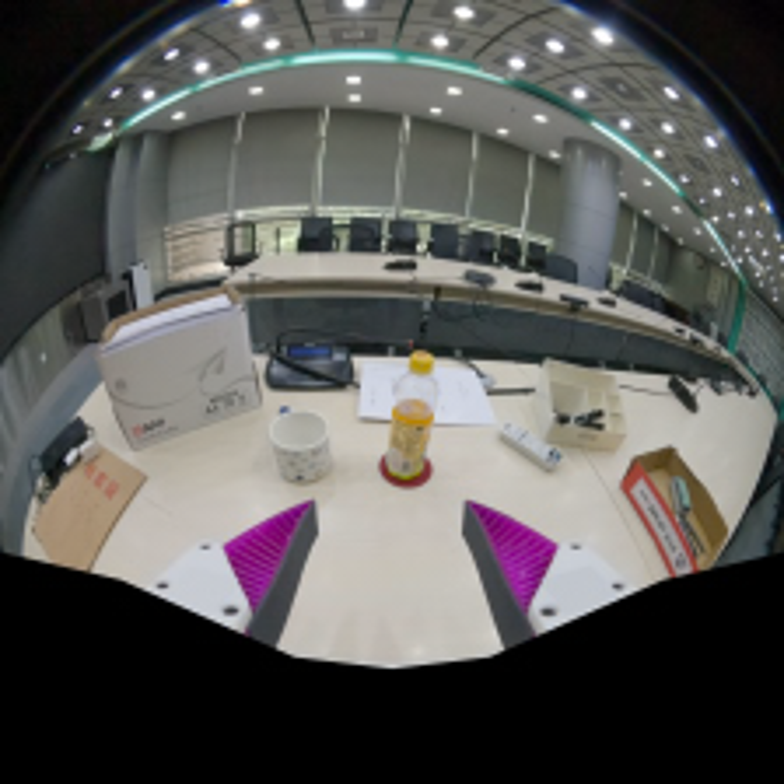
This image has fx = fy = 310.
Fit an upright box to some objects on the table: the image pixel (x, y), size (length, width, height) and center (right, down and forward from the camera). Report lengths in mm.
- white patterned mug: [299, 442]; [95, 90, 81]; [-147, 93, 474] mm

